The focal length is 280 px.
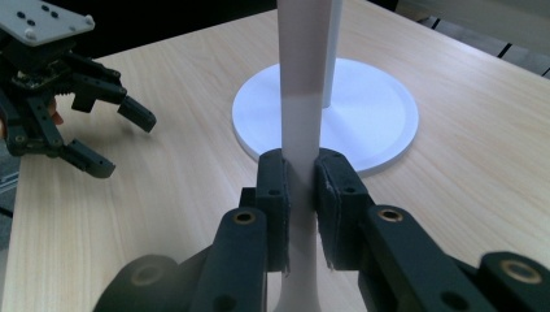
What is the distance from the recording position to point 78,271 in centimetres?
22.0

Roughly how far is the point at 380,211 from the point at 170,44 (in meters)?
0.501

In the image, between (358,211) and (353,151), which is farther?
(353,151)

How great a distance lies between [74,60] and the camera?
269 mm

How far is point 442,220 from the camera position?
23.4cm

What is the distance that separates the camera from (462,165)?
27.1cm

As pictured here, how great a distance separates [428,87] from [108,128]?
1.321 feet

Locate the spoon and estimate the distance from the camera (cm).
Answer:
(301, 98), 8.6 cm

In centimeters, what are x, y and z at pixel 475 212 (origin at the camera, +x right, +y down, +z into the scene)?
(17.0, 4.8, 23.6)

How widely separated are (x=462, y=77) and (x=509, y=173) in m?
0.163

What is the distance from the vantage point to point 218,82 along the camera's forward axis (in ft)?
1.283

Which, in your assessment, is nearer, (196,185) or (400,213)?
(400,213)

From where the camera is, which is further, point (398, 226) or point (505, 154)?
point (505, 154)

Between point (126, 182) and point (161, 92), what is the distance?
0.153 metres

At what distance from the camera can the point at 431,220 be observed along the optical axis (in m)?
0.235

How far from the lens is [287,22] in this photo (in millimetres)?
75

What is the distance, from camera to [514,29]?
3.921ft

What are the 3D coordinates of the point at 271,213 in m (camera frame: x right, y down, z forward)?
(-0.001, 0.015, 0.075)
